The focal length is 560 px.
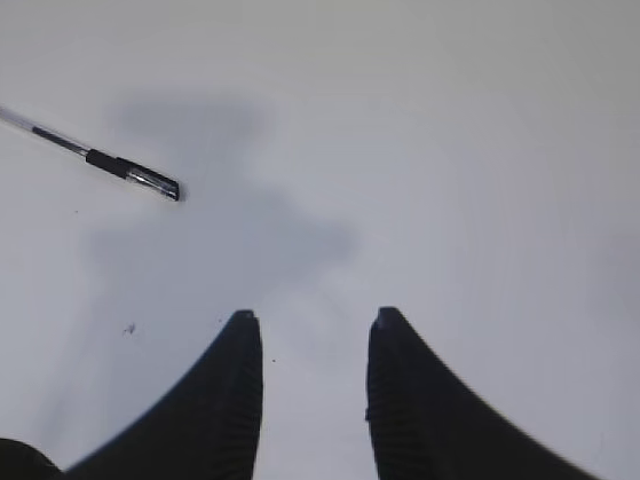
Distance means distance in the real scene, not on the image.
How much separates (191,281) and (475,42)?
28.1 cm

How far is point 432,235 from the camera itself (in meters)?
0.398

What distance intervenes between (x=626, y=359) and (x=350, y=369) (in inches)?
7.45

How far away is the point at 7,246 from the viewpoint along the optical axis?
372 mm

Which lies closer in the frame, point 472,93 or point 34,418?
point 34,418

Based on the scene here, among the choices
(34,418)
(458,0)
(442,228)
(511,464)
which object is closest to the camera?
(511,464)

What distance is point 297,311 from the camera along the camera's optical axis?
1.244ft

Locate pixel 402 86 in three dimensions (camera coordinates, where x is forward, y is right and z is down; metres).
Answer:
(0.420, 0.062, -0.116)

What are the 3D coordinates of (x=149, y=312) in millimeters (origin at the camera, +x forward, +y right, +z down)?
(371, -111, 47)

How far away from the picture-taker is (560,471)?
0.066 metres

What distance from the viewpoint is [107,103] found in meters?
0.398

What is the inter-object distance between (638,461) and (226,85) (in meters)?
0.379

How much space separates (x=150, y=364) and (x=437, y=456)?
324mm

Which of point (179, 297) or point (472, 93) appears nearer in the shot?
point (179, 297)

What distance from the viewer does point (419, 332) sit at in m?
0.383

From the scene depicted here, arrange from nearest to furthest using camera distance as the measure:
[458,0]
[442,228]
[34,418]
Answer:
1. [34,418]
2. [442,228]
3. [458,0]

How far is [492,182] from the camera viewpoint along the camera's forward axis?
410mm

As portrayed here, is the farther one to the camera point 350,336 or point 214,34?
point 214,34

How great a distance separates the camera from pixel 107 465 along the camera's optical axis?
68 mm

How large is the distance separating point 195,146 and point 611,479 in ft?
1.164

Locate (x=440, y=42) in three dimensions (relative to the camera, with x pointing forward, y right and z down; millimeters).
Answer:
(431, 93, -153)

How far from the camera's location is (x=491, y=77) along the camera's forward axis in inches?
16.87

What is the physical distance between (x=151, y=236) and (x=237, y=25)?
172 mm
